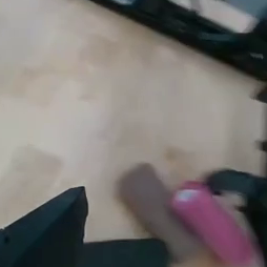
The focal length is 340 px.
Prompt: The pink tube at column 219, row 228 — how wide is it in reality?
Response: Roughly 0.040 metres.

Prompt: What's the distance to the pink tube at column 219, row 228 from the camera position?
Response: Roughly 0.338 metres.

